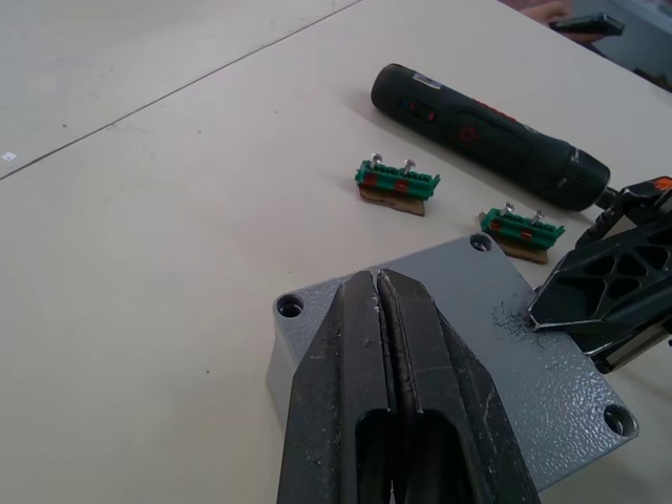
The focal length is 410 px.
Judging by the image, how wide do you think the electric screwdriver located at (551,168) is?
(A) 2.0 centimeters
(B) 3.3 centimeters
B
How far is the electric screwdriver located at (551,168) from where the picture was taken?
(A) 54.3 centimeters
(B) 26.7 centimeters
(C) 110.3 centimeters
B
